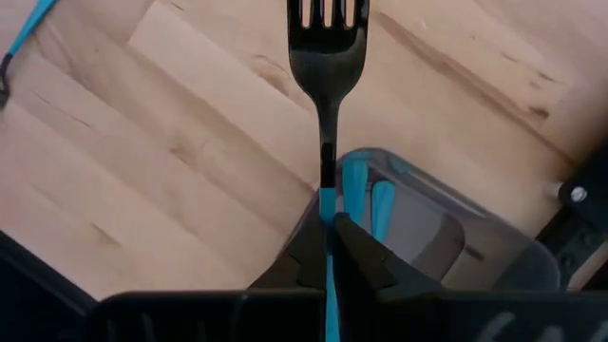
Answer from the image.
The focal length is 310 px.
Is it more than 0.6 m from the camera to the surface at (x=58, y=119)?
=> nope
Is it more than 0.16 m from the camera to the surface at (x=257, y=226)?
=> yep
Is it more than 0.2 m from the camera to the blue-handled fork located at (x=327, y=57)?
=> nope
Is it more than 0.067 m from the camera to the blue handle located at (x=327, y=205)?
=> yep
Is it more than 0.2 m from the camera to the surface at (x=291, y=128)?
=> yep
